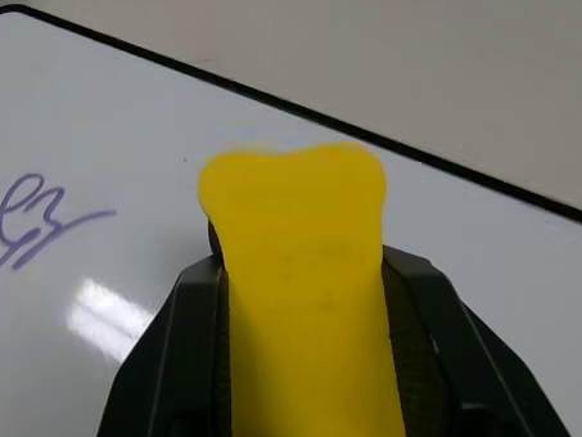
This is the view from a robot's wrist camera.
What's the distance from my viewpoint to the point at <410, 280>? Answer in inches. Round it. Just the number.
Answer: 3
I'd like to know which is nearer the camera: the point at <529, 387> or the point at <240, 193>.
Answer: point at <529, 387>
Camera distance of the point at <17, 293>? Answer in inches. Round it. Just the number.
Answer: 6
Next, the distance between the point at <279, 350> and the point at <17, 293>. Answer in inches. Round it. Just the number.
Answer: 4
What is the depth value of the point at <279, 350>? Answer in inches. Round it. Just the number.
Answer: 3
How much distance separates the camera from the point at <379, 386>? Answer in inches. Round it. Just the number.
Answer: 3
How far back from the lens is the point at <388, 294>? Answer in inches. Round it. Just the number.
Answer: 4
